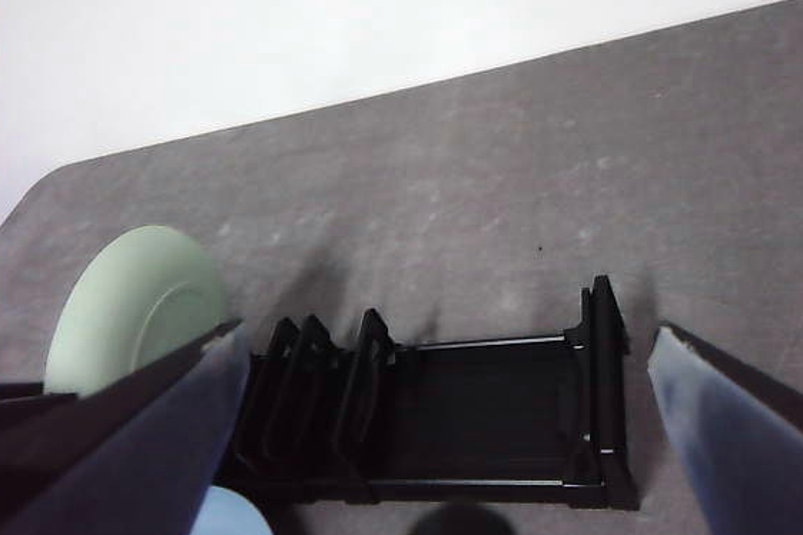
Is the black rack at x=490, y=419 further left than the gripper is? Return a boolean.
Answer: false
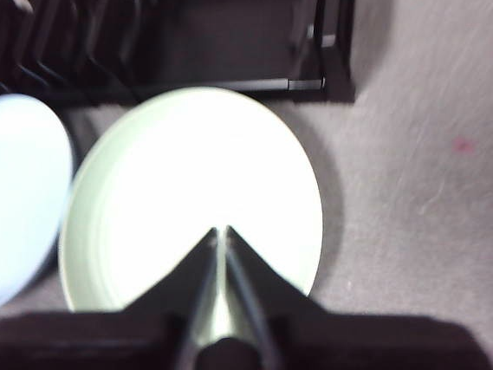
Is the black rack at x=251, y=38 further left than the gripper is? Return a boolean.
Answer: false
